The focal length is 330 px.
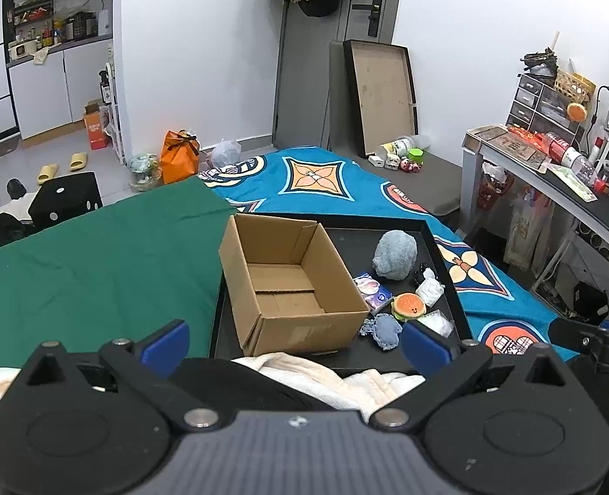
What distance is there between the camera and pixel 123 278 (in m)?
0.51

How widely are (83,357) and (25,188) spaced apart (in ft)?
6.91

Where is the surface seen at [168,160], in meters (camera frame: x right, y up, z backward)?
(-0.639, 0.407, -1.398)

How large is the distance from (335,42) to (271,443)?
106.6 centimetres

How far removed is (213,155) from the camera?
153.6cm

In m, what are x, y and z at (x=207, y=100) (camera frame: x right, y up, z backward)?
(-0.505, 0.774, -1.530)

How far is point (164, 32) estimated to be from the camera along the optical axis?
1.16 m

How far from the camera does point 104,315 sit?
1.457 feet

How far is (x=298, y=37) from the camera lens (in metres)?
1.46

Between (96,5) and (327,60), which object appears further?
(96,5)

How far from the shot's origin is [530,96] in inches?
26.17

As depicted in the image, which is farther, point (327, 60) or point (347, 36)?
point (327, 60)

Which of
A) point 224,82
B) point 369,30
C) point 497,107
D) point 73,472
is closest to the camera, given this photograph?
point 73,472

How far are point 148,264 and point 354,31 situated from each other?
127.4 cm

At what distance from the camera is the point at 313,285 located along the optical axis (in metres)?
0.52

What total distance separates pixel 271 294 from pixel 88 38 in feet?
8.38

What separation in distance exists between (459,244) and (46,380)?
28.55 inches

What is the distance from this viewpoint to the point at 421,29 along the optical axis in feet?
3.14

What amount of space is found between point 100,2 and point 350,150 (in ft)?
8.41

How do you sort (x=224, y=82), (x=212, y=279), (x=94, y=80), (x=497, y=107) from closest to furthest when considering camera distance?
(x=212, y=279), (x=497, y=107), (x=224, y=82), (x=94, y=80)

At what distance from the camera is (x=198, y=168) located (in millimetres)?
1518

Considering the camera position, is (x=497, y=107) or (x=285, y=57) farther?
(x=285, y=57)

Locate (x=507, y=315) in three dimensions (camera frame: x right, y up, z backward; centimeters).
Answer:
(37.9, -12.7, -51.1)
